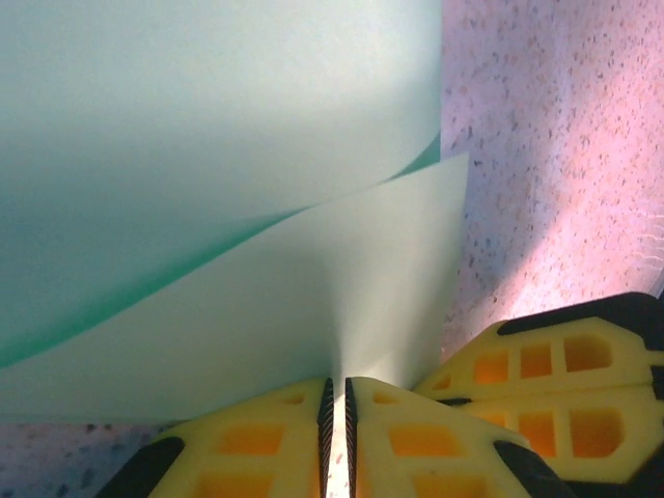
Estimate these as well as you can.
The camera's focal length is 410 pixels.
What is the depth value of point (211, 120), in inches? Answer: 2.4
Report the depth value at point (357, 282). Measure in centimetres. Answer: 8.9
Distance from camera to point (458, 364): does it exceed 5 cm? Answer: Yes
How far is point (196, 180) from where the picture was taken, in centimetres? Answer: 6.2
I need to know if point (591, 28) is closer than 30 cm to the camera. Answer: Yes
